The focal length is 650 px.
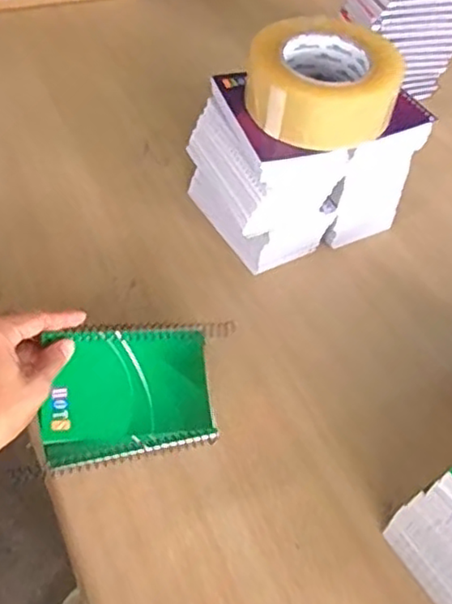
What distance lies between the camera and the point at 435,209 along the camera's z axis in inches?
30.15

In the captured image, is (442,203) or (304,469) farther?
(442,203)

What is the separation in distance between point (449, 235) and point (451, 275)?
2.66 inches

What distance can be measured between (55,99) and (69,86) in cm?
3.3

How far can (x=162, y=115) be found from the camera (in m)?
0.786

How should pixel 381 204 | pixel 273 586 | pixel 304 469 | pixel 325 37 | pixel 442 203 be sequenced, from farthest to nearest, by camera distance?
pixel 442 203
pixel 381 204
pixel 325 37
pixel 304 469
pixel 273 586

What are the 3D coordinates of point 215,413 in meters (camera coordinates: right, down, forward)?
(-0.009, 0.090, 0.541)

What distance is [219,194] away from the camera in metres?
0.643

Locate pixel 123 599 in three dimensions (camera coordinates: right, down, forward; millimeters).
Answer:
(-68, 193, 441)

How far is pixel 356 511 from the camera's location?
1.690ft

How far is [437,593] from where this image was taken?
47.0cm

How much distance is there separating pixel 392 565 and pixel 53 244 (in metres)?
0.406

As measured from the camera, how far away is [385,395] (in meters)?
0.586

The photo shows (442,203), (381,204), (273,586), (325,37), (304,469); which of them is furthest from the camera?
(442,203)

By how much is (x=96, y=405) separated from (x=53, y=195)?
28.8 centimetres

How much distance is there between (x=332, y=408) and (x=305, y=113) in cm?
25.2

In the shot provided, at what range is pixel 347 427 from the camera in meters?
0.564

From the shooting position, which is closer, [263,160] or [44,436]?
[44,436]

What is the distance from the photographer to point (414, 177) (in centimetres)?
79.5

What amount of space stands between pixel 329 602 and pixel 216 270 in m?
0.308

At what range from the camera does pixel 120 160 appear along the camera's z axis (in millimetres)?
728

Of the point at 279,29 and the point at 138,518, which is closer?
the point at 138,518

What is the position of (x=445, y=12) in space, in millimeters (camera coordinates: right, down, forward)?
(274, -363, 803)
